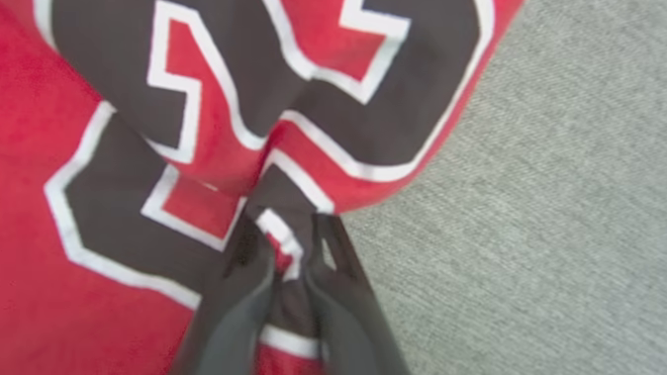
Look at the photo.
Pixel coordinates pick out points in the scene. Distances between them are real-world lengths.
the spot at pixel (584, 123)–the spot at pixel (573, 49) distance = 2.1 centimeters.
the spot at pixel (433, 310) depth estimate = 14.1 centimeters.
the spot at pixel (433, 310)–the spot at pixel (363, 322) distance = 7.3 centimeters.
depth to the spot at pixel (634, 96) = 14.8 centimeters.
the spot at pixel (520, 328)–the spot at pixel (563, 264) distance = 2.2 centimeters.
